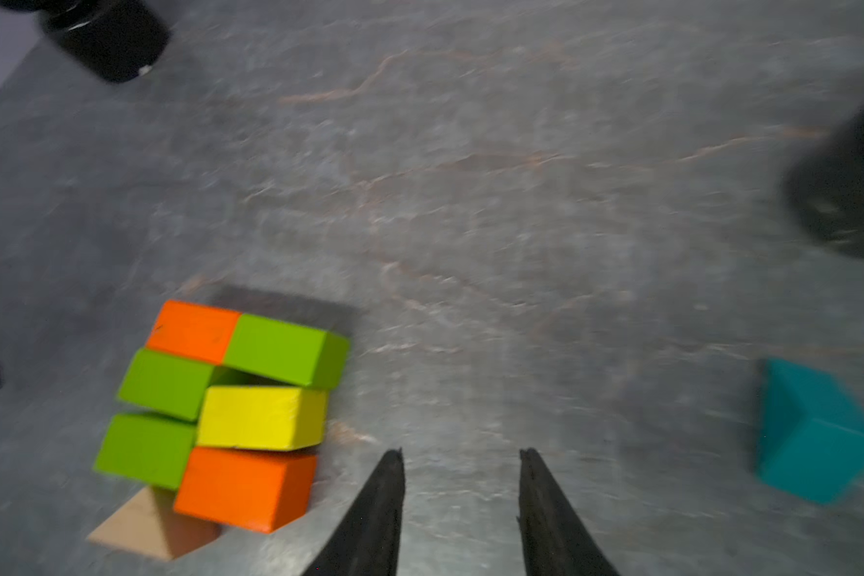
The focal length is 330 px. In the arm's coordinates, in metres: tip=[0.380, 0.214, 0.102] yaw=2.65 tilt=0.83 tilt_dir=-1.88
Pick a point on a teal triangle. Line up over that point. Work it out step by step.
Teal triangle: at (813, 436)
Going straight down, the gripper lands at: (491, 445)
Gap right in the picture: about 0.141 m
Gap up in the picture: about 0.008 m
Picture right, in the arm's axes = (cos(yaw), sin(yaw)) = (cos(2.65), sin(2.65)) = (-0.882, 0.472)
Picture up, in the arm's axes = (-sin(yaw), cos(yaw)) = (-0.472, -0.882)
Move = gap right * picture right + gap up * picture up = 0.141 * (-0.882, 0.472) + 0.008 * (-0.472, -0.882) = (-0.128, 0.059) m
Goal = tip + move = (0.380, 0.214) + (-0.128, 0.059) = (0.252, 0.273) m
Length of the move = sqrt((-0.128)^2 + 0.059^2) = 0.141 m
Already lined up (within 0.02 m)? 0.141 >= 0.02, so no
